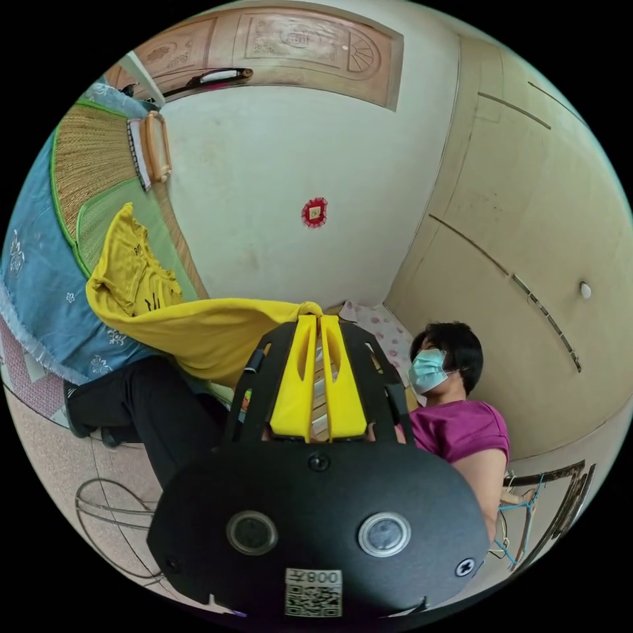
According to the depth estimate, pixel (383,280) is 2.9 meters from the camera.
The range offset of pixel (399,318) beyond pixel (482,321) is 1.4 meters.
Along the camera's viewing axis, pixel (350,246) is 2.0 meters out.
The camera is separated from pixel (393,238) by 2.2 meters.
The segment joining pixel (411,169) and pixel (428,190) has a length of 0.5 meters.
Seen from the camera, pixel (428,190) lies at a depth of 1.8 meters.
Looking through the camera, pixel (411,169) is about 1.5 meters away.
